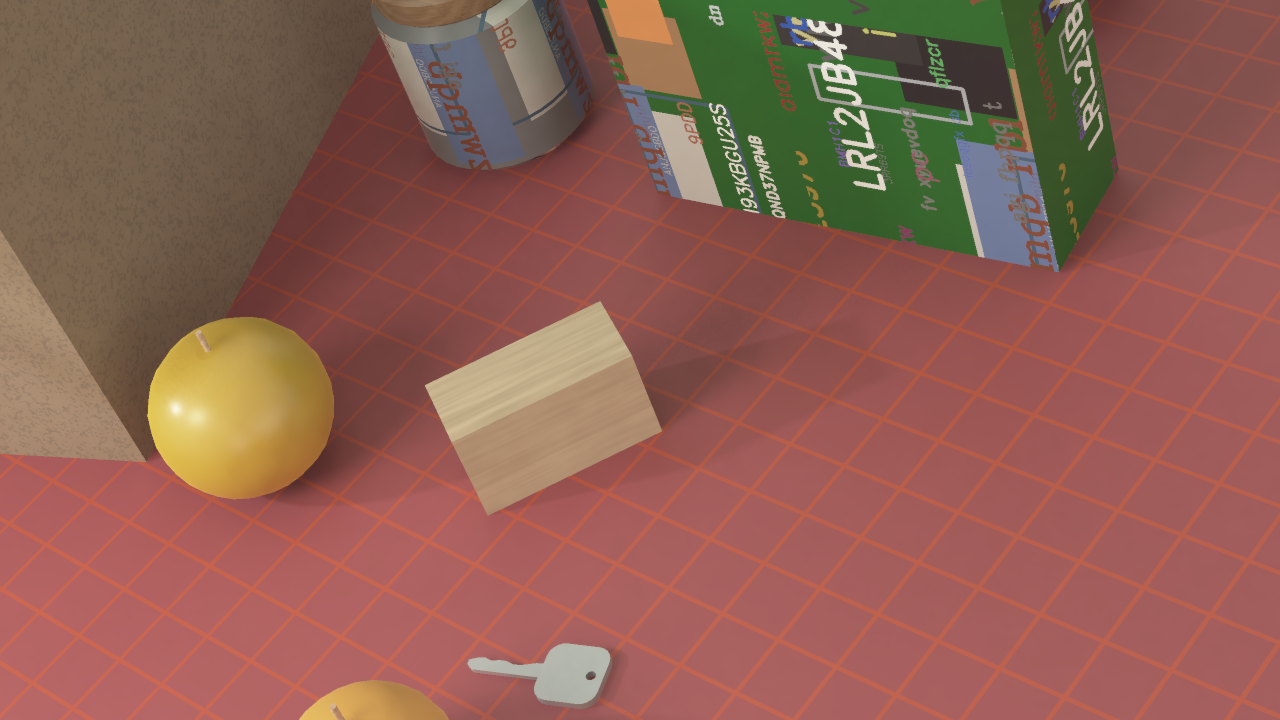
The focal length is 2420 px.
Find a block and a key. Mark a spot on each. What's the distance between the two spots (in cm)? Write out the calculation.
Block: pixel (544, 407), depth ≈ 93.1 cm
Key: pixel (559, 674), depth ≈ 88.6 cm
Offset in the image plane ≈ 9.7 cm
Depth offset = 93.1 − 88.6 = 4.5 cm
Straight-line distance = √(offset in the image plane² + depth offset²) = √(9.7² + 4.5²) = 10.7 cm
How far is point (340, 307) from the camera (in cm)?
106.8
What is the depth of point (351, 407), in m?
1.02
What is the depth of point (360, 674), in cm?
91.6
